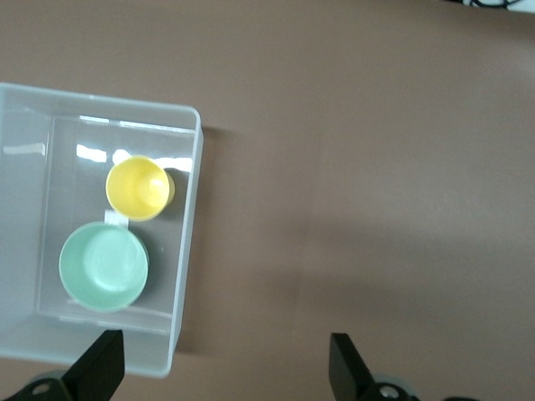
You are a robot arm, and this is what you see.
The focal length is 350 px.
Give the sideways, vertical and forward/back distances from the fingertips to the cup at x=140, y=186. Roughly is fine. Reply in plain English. The fingertips will meet the cup at x=140, y=186 after a gripper-frame move of 0.14 m left, 0.08 m up and 0.31 m forward.
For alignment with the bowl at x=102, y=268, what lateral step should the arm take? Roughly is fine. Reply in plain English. The lateral shift required before the jaws line up with the bowl at x=102, y=268 is 0.21 m left.
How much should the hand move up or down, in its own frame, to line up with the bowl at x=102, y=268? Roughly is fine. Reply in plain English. The up/down move of the end effector in its own frame that lines it up with the bowl at x=102, y=268 is 0.04 m down.
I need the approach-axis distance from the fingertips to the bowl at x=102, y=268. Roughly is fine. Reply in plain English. For the fingertips to be even with the bowl at x=102, y=268, the arm must advance 0.34 m.
